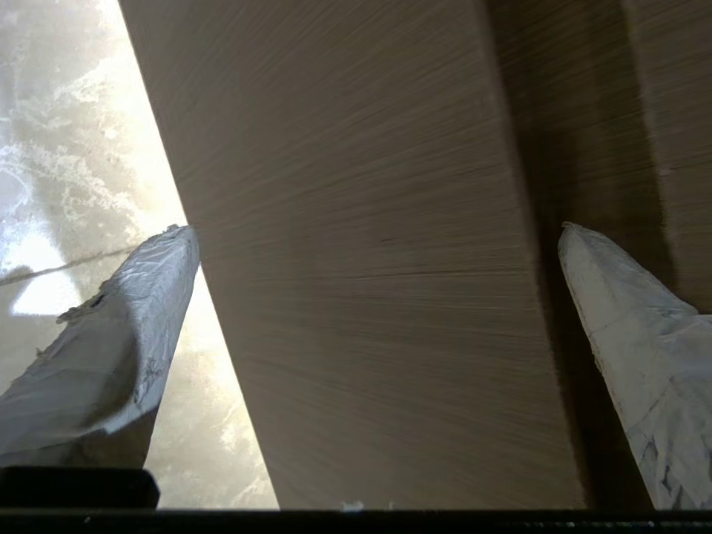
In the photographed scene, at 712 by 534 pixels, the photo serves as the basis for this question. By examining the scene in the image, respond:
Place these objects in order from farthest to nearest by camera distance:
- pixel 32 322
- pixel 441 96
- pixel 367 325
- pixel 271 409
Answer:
pixel 32 322 → pixel 271 409 → pixel 367 325 → pixel 441 96

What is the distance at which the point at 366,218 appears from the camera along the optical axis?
0.17 metres

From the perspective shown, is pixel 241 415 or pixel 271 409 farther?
pixel 241 415

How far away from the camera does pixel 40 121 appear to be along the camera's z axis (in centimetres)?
44.5

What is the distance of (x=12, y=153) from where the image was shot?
43.2 centimetres

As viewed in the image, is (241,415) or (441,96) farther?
(241,415)

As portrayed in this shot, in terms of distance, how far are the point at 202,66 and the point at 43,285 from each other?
32.4 centimetres

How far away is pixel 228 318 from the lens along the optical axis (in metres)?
0.30

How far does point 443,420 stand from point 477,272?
5.9cm

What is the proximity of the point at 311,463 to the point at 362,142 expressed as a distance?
0.18 metres

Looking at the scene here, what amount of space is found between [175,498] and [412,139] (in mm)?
504

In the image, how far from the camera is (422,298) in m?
0.16

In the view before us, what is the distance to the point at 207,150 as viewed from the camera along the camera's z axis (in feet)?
0.83

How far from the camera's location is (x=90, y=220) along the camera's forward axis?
1.530ft

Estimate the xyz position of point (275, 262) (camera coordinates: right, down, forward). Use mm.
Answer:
(-38, -2, 226)

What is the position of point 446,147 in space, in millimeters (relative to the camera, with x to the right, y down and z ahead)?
(25, -33, 134)

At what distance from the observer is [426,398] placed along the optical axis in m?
0.17

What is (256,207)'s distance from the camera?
0.23 meters

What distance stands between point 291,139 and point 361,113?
0.04 m

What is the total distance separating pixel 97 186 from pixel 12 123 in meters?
0.09

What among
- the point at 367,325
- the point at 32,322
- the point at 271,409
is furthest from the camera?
the point at 32,322

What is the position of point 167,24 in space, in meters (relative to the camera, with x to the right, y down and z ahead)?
(-0.104, -0.133, 0.261)

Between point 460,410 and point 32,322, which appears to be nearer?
point 460,410
